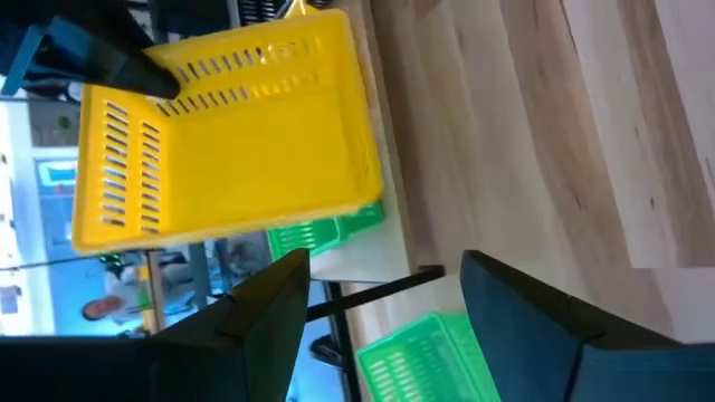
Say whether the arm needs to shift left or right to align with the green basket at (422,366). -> right
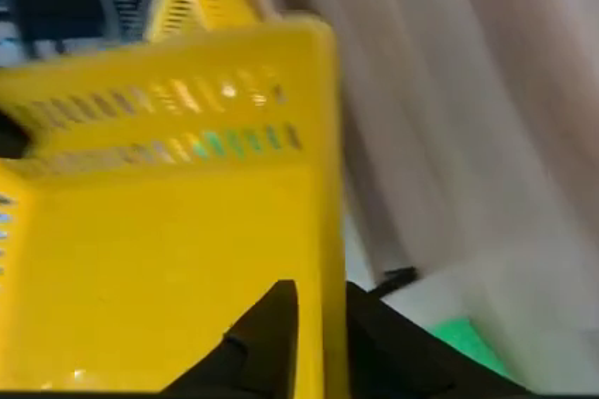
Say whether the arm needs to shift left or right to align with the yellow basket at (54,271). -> left
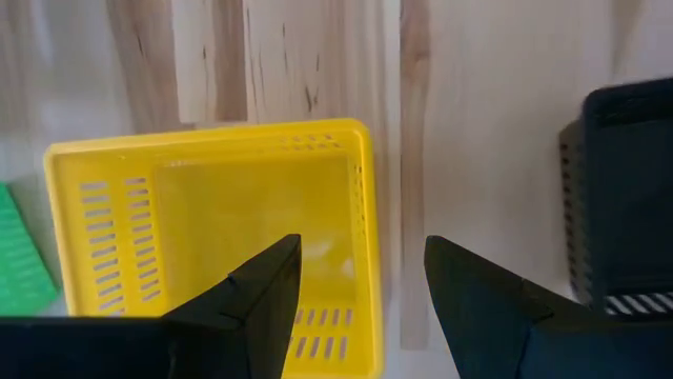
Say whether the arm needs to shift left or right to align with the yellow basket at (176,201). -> left
